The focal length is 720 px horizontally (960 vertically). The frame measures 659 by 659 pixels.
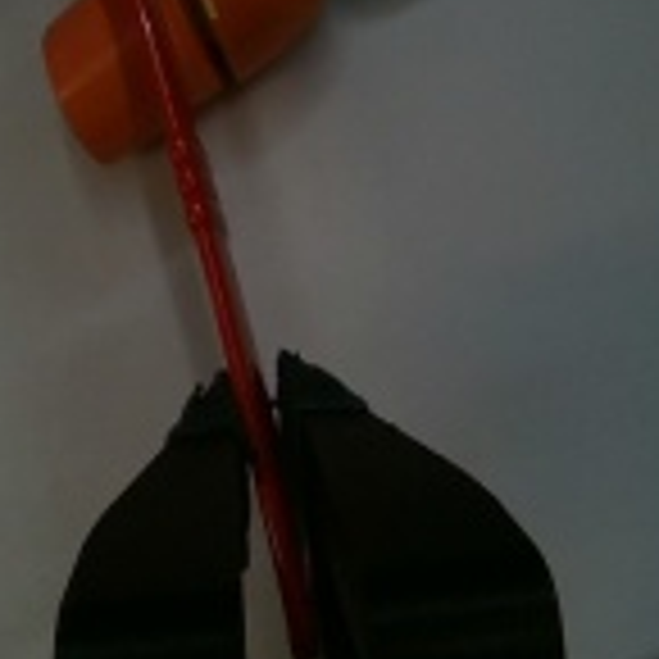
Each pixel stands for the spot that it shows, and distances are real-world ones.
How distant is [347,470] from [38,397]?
0.456 feet

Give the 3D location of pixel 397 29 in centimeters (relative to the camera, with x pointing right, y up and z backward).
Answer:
(1.9, 6.2, -20.0)

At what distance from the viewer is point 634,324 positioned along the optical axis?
0.19 m

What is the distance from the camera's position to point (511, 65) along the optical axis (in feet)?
0.64

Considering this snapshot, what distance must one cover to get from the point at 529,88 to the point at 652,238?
4.2 cm

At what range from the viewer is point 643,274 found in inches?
7.36

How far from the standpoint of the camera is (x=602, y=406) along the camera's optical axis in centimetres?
18.6

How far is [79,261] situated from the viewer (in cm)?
20.6

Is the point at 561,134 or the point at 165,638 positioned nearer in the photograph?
the point at 165,638

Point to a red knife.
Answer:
(193, 188)

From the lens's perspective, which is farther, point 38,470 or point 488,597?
point 38,470

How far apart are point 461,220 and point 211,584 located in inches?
5.29

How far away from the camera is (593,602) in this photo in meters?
0.18

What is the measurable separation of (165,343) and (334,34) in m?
0.08

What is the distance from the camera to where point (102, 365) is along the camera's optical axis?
0.20 metres

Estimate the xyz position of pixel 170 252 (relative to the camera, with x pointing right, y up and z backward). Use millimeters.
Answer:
(-46, 17, -203)

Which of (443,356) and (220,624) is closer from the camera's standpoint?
(220,624)

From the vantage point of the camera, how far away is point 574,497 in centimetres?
18.5
